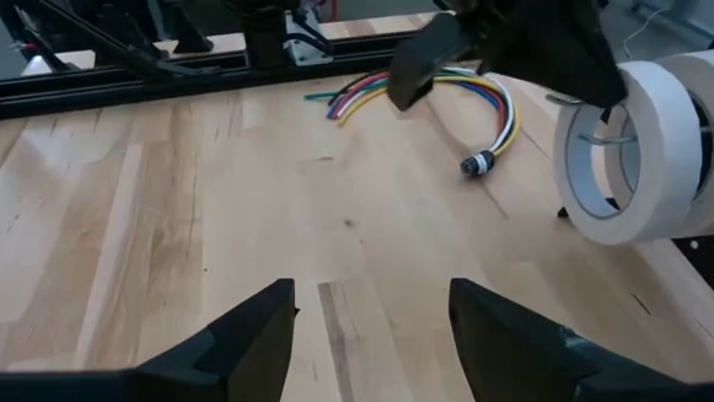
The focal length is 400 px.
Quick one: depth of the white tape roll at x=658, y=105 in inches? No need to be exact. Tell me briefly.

Roughly 8 inches.

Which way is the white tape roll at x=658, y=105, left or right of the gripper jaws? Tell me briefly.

right

